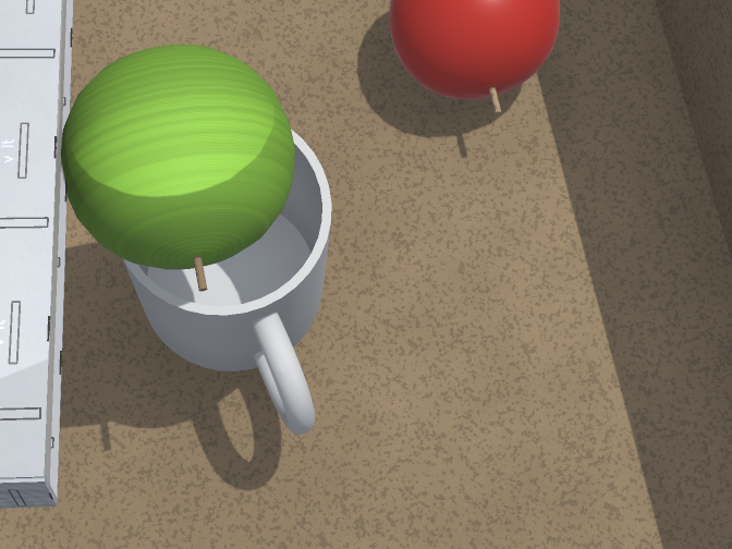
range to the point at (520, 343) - 0.510 metres
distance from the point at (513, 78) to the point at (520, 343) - 0.102 metres
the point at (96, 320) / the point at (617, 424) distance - 0.205 metres
